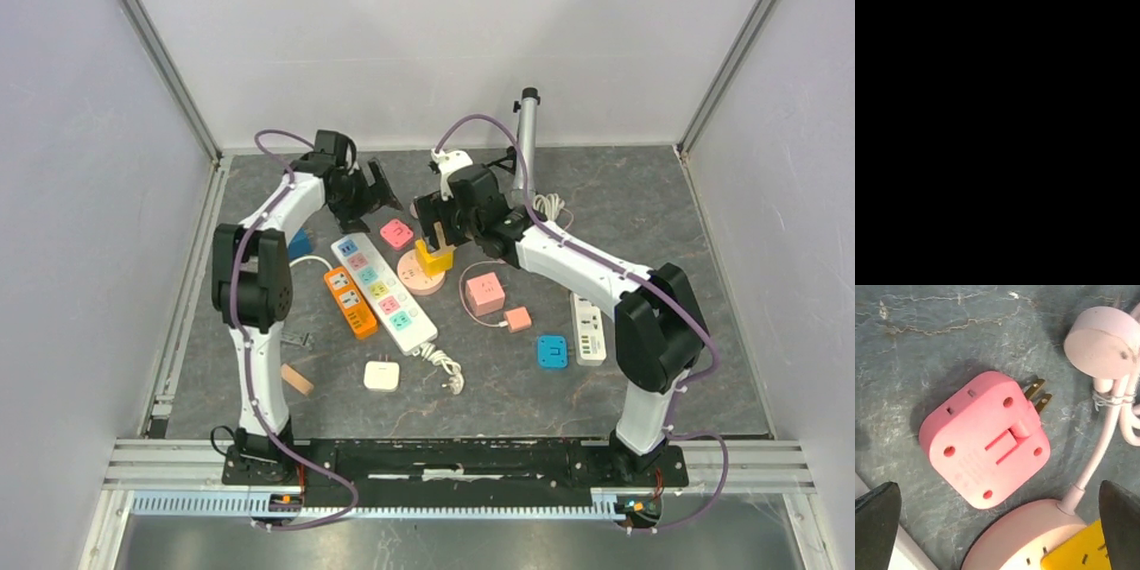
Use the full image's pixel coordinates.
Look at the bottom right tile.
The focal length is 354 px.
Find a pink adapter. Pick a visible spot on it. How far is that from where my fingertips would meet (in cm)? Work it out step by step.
Where the fingertips would meet: at (998, 488), depth ≈ 14.9 cm
Pink adapter: at (986, 450), depth ≈ 17.5 cm
Forward = object depth - fingertip depth = 17.5 - 14.9 = 2.6 cm
Right of the fingertips ≈ -0.6 cm
Down from the fingertips ≈ -1.5 cm
Distance = √(forward² + right² + down²) = √(2.6² + (-0.6)² + (-1.5)²) = 3.1 cm
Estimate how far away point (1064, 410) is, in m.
0.21
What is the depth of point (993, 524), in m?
0.23
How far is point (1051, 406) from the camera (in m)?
0.21
